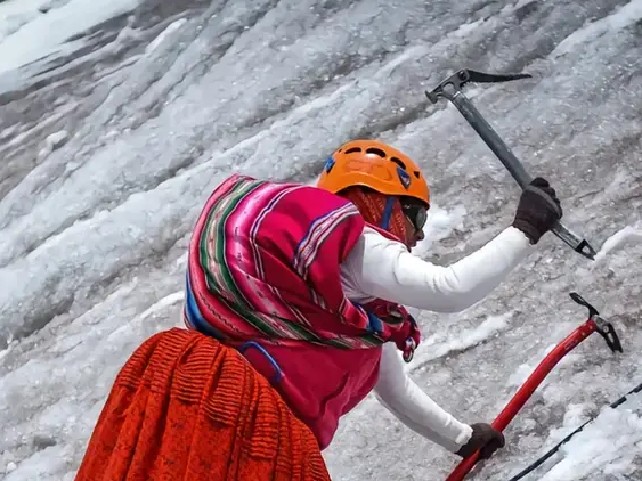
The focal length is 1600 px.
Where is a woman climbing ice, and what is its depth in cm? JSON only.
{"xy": [245, 461], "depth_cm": 331.6}
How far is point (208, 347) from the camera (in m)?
3.379
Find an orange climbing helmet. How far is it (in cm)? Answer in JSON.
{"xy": [373, 171], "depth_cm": 348.0}
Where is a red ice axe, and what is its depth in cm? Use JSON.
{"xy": [538, 377], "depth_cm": 401.1}
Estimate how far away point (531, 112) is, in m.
4.642
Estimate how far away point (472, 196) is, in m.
4.645
